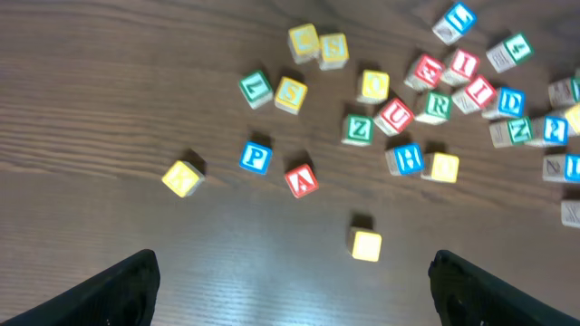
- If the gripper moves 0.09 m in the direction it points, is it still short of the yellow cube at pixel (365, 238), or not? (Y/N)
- Y
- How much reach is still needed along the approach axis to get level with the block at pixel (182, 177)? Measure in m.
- approx. 0.217 m
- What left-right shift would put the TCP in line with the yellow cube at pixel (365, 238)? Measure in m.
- right by 0.084 m
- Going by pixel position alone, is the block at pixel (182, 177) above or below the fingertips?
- above
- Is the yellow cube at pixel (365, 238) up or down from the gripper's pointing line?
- down
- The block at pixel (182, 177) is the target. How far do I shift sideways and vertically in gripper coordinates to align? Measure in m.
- left by 0.122 m, then down by 0.087 m
